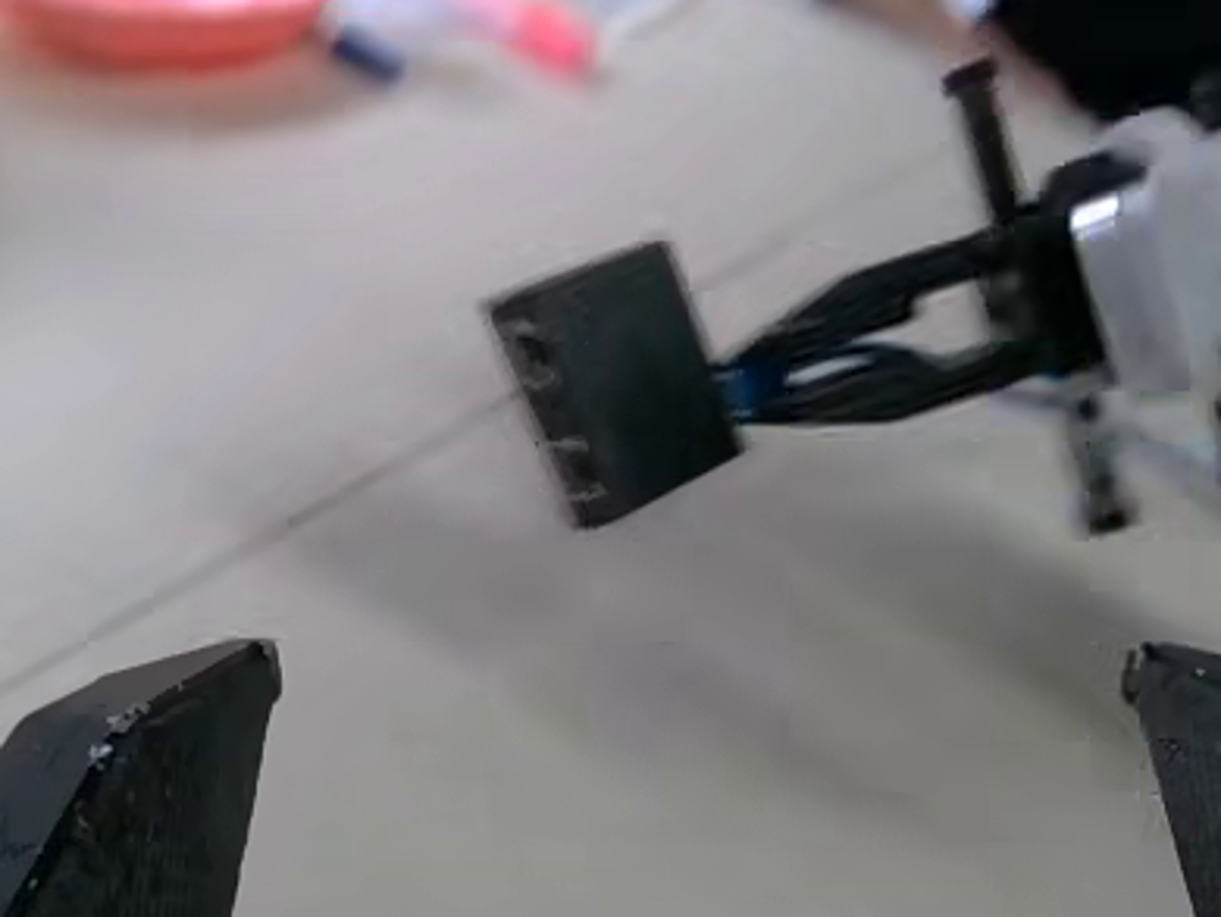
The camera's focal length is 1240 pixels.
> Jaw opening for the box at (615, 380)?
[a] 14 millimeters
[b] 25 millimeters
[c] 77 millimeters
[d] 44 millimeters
d
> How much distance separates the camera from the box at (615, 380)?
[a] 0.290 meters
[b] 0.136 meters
a
